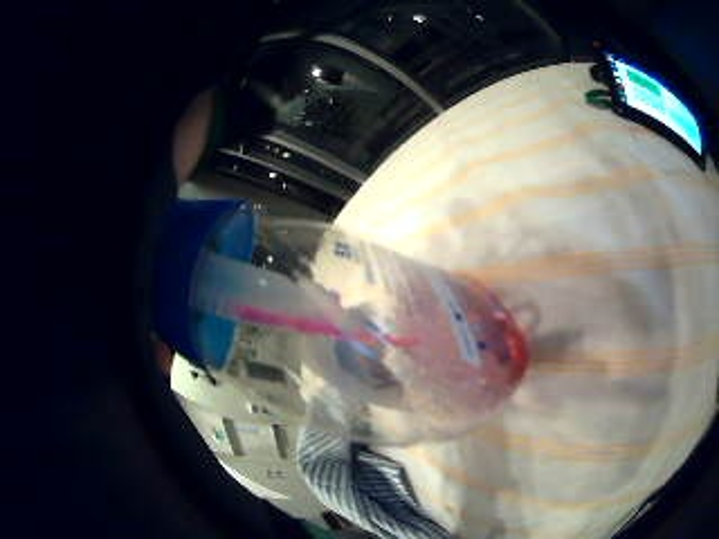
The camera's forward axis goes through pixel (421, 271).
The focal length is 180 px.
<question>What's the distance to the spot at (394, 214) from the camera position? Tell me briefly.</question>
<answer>It's 31.8 centimetres away.</answer>
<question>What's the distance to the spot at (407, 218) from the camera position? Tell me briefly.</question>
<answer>It's 27.7 centimetres away.</answer>
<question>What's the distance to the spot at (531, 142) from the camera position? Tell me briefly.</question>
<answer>It's 14.4 centimetres away.</answer>
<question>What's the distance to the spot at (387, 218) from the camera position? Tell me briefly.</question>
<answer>It's 33.5 centimetres away.</answer>
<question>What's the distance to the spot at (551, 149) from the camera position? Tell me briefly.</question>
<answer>It's 12.4 centimetres away.</answer>
